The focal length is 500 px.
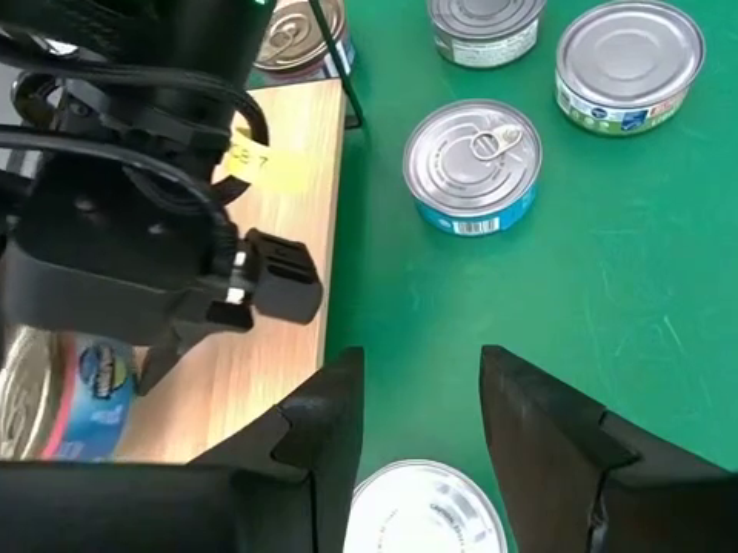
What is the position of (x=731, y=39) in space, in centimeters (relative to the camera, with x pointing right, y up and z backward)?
(24.5, 16.0, -32.9)

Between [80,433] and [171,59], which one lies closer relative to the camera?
[171,59]

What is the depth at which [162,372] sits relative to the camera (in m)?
0.253

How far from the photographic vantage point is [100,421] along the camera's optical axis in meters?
0.245

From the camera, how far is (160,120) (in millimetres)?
166

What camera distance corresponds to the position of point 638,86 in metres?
0.300

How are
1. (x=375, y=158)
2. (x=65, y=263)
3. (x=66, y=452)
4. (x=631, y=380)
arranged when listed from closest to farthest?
(x=65, y=263), (x=66, y=452), (x=631, y=380), (x=375, y=158)

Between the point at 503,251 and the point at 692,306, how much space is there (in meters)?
0.111

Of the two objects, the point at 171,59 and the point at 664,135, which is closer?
the point at 171,59

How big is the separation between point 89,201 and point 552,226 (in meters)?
0.260

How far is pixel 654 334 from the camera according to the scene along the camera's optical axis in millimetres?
279

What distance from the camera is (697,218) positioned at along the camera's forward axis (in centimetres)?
29.5

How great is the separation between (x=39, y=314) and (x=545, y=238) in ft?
0.885

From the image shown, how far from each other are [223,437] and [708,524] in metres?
0.268

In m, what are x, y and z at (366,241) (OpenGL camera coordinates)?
(-0.001, 0.024, -0.346)

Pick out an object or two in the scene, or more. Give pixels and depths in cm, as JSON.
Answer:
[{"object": "can", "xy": [422, 507], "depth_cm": 25.2}]

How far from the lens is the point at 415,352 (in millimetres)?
311

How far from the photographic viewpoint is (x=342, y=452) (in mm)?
73
